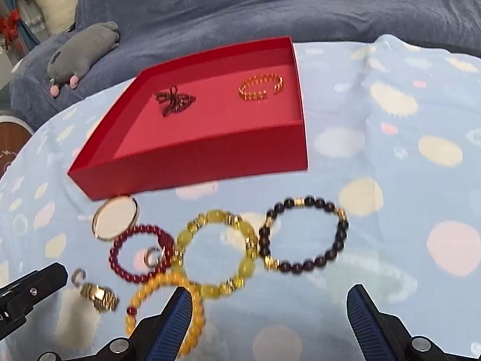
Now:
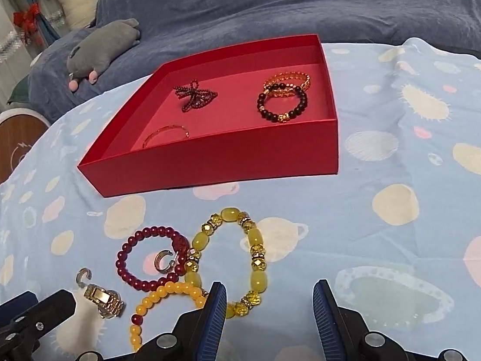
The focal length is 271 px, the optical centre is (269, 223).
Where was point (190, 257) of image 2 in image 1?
[175, 252]
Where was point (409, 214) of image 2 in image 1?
[374, 205]
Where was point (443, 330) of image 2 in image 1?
[407, 308]
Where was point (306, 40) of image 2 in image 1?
[279, 43]
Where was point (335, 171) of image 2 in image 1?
[305, 168]
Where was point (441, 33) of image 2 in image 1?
[417, 27]
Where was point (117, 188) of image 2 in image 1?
[104, 191]
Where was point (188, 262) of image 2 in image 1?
[174, 257]
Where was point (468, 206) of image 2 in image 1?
[432, 195]
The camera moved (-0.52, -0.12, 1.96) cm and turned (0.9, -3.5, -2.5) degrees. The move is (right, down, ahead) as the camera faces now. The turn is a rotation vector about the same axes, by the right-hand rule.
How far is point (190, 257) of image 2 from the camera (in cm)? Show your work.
In image 1: (175, 252)
Lens distortion: small
With the camera's turn undone = (175, 252) rotated by (-0.9, 3.5, 2.5) degrees = (192, 252)
Shift in y = 252 - 257 = -5 px, too small to triangulate
Estimated depth ≈ 17.8 cm
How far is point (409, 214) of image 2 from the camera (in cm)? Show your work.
In image 1: (374, 205)
Lens distortion: too large to triangulate
Estimated depth ≈ 16.5 cm
